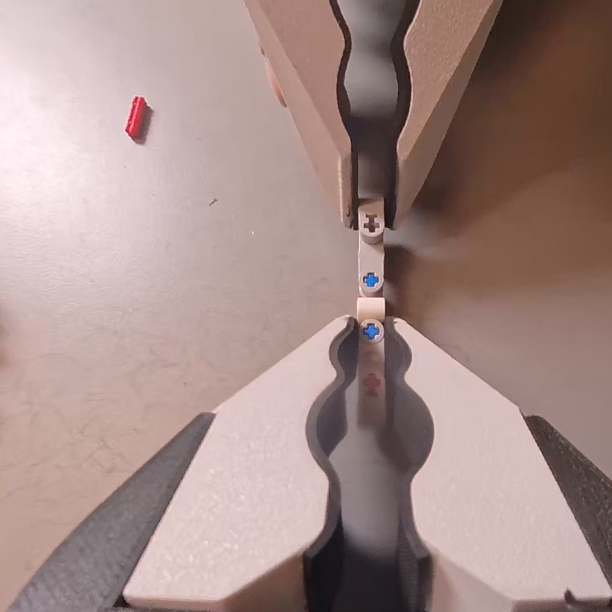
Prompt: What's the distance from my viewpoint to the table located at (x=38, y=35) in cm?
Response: The z-distance from the camera to the table located at (x=38, y=35) is 22.3 cm.

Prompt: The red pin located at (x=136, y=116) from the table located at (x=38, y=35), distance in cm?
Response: The table located at (x=38, y=35) lies at a distance from the red pin located at (x=136, y=116) of about 6.1 cm.

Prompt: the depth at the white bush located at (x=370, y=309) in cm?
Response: The estimated depth of the white bush located at (x=370, y=309) from the camera is 14.7 cm.

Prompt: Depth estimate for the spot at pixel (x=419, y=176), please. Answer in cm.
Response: Along the camera's viewing axis, the spot at pixel (x=419, y=176) is 15.0 cm out.

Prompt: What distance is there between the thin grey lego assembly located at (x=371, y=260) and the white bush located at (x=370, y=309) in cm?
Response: The vector from the thin grey lego assembly located at (x=371, y=260) to the white bush located at (x=370, y=309) has a length of 1.5 cm.

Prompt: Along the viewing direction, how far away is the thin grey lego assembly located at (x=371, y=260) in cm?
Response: From the lens, the thin grey lego assembly located at (x=371, y=260) is about 15.1 cm away.

